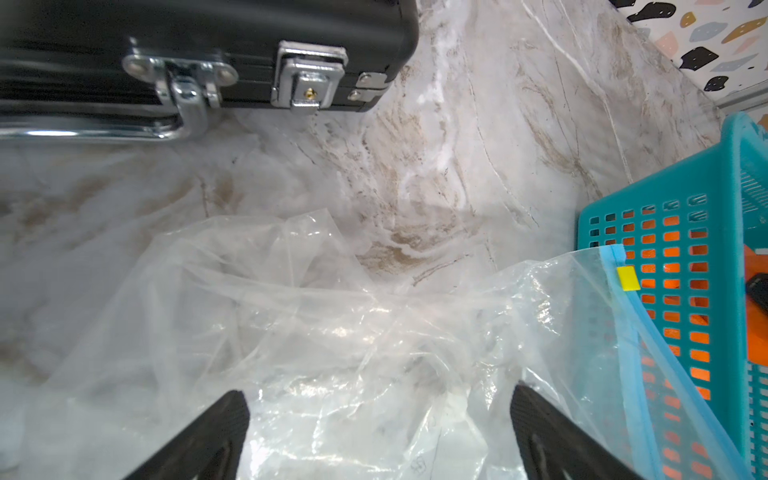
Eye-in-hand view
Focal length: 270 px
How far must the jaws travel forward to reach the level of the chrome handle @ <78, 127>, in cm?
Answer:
5.3
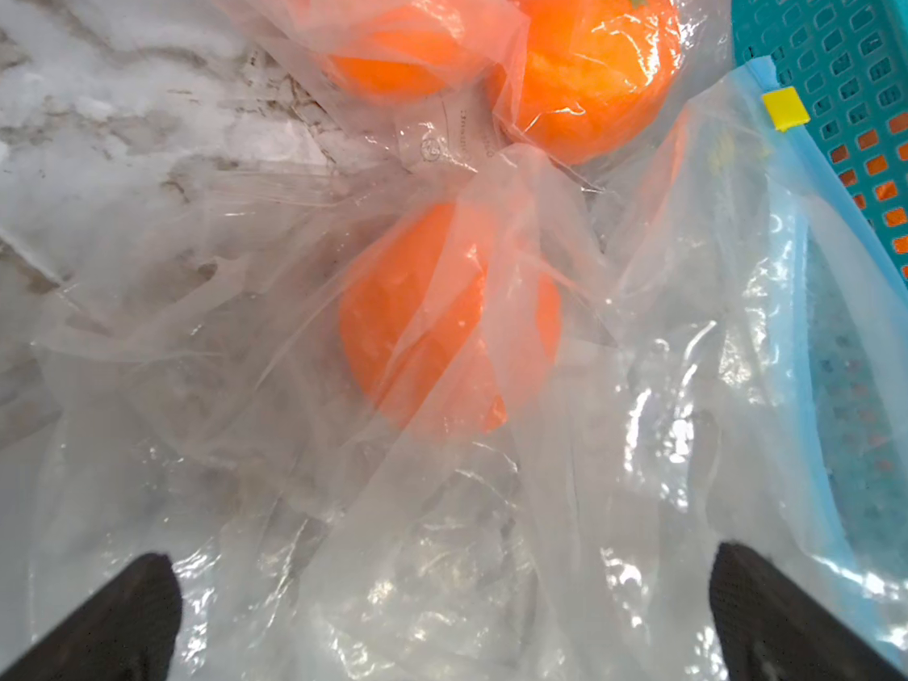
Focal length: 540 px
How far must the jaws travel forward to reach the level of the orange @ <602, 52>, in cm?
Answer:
13.5
